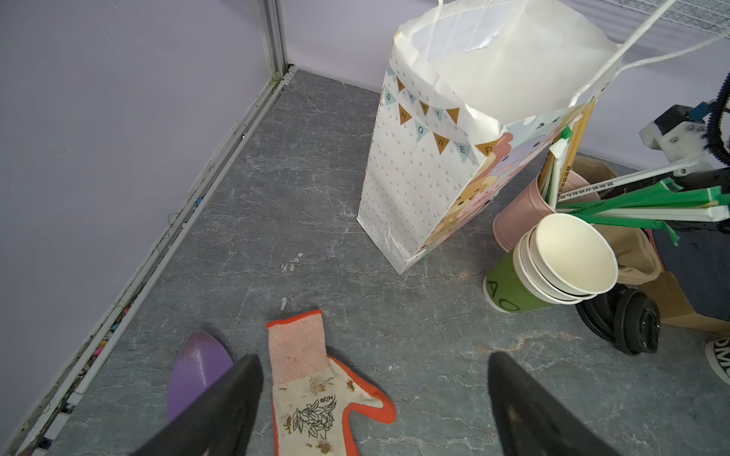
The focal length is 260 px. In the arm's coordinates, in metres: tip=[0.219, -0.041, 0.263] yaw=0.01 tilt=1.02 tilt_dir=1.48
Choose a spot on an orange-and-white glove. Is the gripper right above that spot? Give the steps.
Orange-and-white glove: pixel (320, 390)
Spot straight below the gripper: (335, 383)
Error right in the image ≈ -0.016 m
Error up in the image ≈ -0.007 m
Image right, in the arm's axes = (cos(yaw), sin(yaw)) = (cos(0.01), sin(0.01)) = (1.000, 0.010)
Image up, in the arm's axes = (-sin(yaw), cos(yaw)) = (-0.010, 1.000)
Move = error right × image right + error up × image up = -0.016 × (1.000, 0.010) + (-0.007) × (-0.010, 1.000) = (-0.016, -0.007) m
Target = tip + move = (0.219, -0.041) + (-0.016, -0.007) = (0.203, -0.048) m
Length of the move = √((-0.016)² + (-0.007)²) = 0.017 m
Lined up (within 0.02 m)? 0.017 < 0.02, so yes
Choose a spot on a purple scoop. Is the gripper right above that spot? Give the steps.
Purple scoop: pixel (203, 361)
Spot straight below the gripper: (335, 383)
Error right in the image ≈ -0.152 m
Error up in the image ≈ 0.020 m
Image right, in the arm's axes = (cos(yaw), sin(yaw)) = (cos(0.01), sin(0.01)) = (1.000, 0.010)
Image up, in the arm's axes = (-sin(yaw), cos(yaw)) = (-0.010, 1.000)
Move = error right × image right + error up × image up = -0.152 × (1.000, 0.010) + 0.020 × (-0.010, 1.000) = (-0.152, 0.018) m
Target = tip + move = (0.219, -0.041) + (-0.152, 0.018) = (0.067, -0.023) m
Length of the move = √((-0.152)² + 0.018²) = 0.153 m
Lined up (within 0.02 m)? 0.153 ≥ 0.02, so no
